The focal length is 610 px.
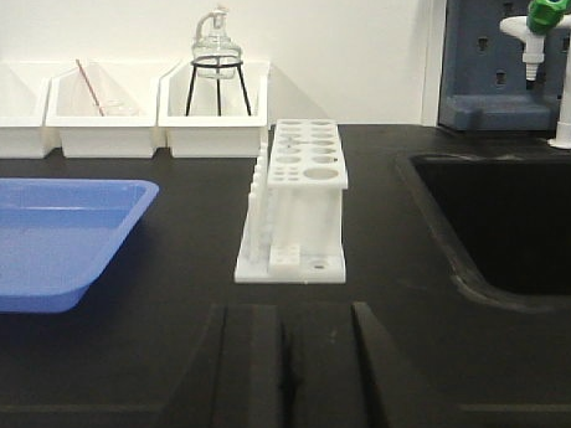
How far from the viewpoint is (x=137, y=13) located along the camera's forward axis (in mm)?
1043

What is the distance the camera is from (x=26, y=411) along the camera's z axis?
0.401m

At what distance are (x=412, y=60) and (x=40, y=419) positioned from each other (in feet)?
2.831

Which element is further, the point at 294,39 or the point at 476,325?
the point at 294,39

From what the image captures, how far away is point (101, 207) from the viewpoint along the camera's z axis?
27.93 inches

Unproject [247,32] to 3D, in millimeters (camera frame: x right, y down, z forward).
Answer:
(-66, -314, 1053)

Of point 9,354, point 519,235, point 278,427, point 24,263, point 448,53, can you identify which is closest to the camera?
point 278,427

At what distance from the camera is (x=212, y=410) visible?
86 mm

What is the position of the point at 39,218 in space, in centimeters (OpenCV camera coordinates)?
(-27.4, 0.6, 68.8)

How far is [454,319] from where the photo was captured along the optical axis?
0.493 meters

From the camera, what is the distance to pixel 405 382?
0.303 ft

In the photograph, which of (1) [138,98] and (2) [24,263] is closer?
(2) [24,263]

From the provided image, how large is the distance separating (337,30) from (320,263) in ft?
1.997

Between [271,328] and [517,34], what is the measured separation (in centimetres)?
79.8

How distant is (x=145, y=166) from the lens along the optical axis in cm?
87.4

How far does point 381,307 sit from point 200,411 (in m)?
0.439

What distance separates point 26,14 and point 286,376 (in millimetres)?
1111

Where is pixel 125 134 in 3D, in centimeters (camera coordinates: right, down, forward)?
(-23.2, -11.6, 89.3)

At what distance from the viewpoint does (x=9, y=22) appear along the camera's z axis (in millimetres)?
1052

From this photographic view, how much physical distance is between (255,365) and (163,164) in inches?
31.75

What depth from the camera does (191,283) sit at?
1.811ft

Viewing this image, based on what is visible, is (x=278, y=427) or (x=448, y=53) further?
(x=448, y=53)

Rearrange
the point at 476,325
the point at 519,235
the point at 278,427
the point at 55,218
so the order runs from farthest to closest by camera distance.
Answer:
the point at 519,235, the point at 55,218, the point at 476,325, the point at 278,427
